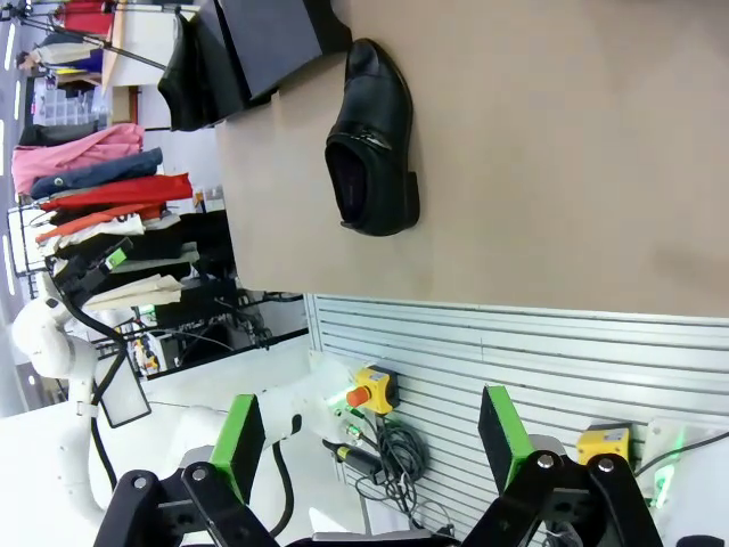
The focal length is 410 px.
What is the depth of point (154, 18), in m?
2.312
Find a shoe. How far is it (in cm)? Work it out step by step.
Pixel: (368, 141)
Edge pixels: (327, 140), (409, 135)
Span in the image = sqrt((409 - 327)^2 + (140 - 135)^2) = 82 px
Physical span: about 10.1 cm
Depth = focal length * physical span / span in the image = 410 * 10.1 / 82 = 50.5 cm
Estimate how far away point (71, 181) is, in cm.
151.6
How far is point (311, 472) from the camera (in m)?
1.117
